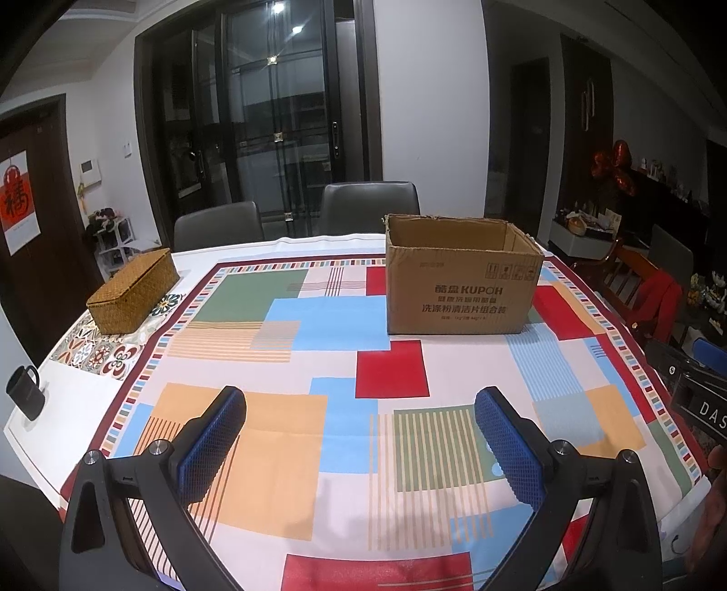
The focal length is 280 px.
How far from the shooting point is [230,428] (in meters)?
0.087

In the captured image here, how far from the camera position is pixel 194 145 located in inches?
53.20

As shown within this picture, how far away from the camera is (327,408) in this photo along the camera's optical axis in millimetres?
334

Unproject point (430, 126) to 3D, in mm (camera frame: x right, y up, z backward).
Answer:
(361, 946, -1189)

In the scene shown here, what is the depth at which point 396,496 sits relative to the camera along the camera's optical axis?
237 millimetres

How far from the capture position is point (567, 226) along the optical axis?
1.858 metres

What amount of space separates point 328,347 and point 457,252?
0.235 m

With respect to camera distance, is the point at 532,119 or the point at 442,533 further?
the point at 532,119

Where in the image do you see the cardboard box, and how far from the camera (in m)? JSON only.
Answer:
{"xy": [459, 282], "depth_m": 0.370}

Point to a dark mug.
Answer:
(25, 398)

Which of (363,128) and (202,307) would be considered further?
(363,128)

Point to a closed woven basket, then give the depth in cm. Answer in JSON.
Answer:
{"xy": [134, 291], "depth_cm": 48.1}

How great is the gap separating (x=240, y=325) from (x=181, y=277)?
1.245 ft

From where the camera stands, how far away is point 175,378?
37.2 centimetres

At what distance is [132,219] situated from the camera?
1497 millimetres

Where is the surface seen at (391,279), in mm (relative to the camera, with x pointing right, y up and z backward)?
(43, 40, -379)

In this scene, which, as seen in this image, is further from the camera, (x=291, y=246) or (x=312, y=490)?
(x=291, y=246)

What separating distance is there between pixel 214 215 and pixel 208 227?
48mm

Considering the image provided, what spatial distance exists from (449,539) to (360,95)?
5.498 ft

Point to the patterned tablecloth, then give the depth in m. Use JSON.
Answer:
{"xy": [291, 459], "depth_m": 0.276}

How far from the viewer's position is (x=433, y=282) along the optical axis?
374mm
